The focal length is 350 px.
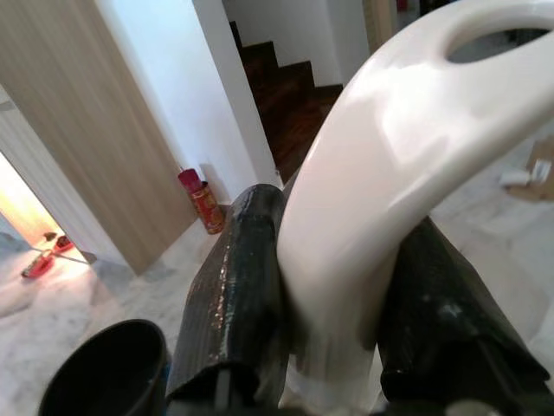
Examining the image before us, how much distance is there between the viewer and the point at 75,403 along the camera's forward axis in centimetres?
84.4

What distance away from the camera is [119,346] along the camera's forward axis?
2.965ft

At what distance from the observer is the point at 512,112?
6.5 centimetres

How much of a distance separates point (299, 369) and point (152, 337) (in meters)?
0.913

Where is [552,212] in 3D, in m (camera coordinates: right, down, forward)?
(0.847, 0.029, 1.074)

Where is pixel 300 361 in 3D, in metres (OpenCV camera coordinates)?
(0.005, 0.033, 0.073)

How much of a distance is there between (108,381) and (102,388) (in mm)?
19

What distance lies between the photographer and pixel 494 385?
7.0cm

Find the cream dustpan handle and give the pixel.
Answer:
(389, 155)

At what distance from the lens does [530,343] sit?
83.7 cm

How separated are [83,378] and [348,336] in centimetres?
102.3

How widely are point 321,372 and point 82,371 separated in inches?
39.60

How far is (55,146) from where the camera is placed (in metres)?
1.155

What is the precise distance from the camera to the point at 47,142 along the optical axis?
1.132 meters

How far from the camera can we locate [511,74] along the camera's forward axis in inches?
2.57
